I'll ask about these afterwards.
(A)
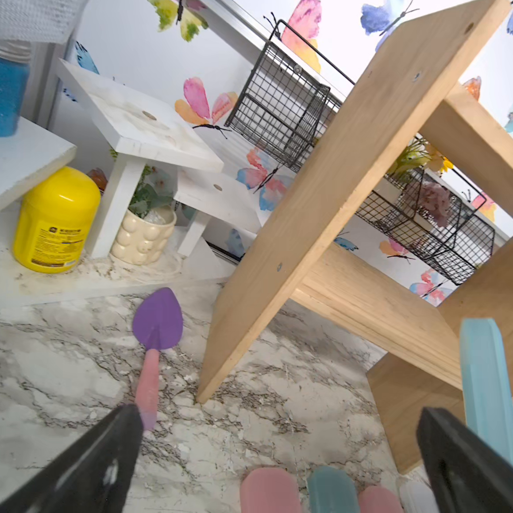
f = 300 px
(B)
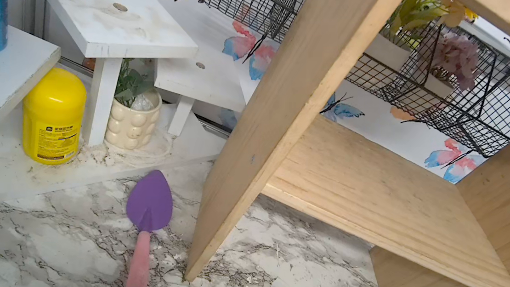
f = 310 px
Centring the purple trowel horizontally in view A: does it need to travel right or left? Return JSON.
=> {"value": "right"}
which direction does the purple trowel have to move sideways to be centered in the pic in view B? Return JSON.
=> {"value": "right"}
